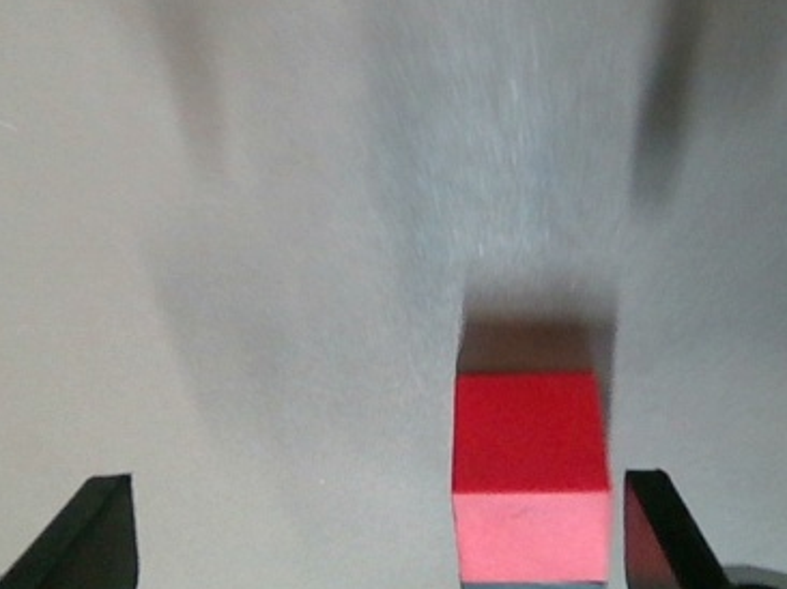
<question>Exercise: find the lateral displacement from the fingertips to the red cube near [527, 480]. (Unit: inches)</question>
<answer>Around 1.2 in to the right.</answer>
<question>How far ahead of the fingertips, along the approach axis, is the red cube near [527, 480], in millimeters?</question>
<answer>I'd say 10 mm.</answer>
